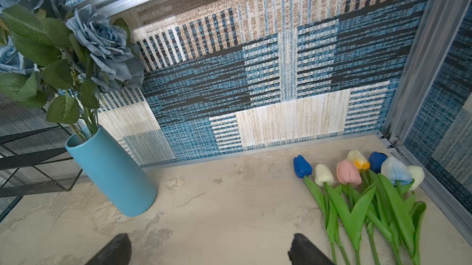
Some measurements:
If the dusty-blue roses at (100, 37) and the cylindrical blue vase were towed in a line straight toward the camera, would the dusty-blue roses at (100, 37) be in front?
yes
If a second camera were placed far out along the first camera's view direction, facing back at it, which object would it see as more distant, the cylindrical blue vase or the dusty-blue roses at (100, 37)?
the dusty-blue roses
